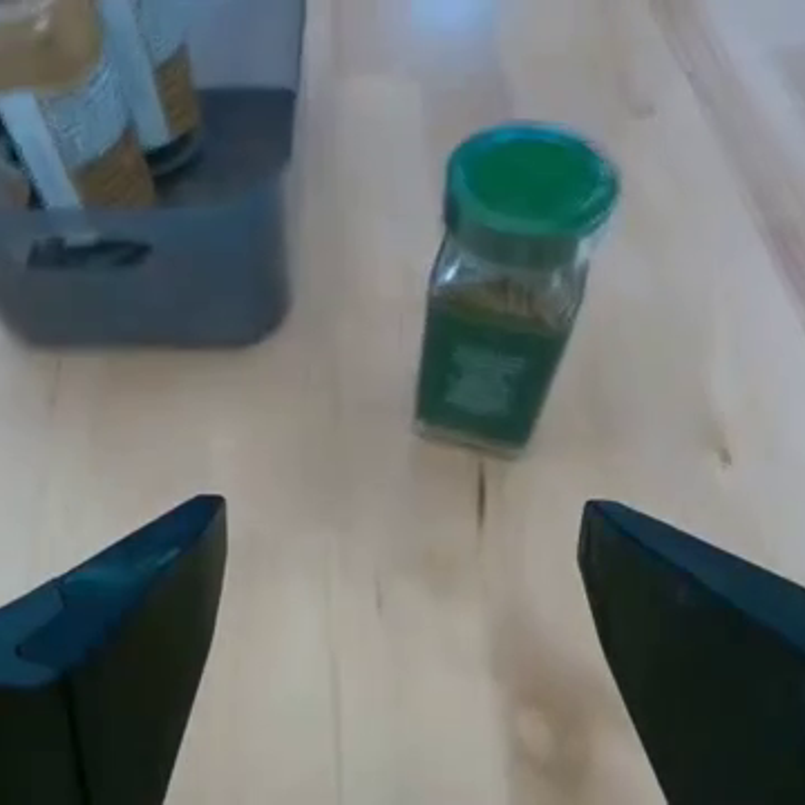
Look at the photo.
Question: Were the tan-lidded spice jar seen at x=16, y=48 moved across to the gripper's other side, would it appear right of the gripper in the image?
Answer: yes

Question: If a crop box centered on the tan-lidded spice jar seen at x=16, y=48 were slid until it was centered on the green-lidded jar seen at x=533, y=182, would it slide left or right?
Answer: right

